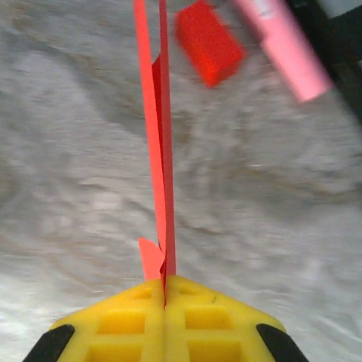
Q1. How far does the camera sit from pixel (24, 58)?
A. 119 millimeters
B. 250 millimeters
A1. B

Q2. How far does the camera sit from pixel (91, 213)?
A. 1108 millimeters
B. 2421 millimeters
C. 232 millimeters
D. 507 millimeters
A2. C

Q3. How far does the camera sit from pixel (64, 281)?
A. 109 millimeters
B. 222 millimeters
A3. B

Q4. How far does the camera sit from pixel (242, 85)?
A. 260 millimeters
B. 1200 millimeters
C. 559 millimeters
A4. A

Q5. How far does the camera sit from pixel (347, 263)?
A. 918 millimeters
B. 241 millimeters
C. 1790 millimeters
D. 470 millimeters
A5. B

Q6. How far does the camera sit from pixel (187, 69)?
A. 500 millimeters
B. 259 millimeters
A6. B

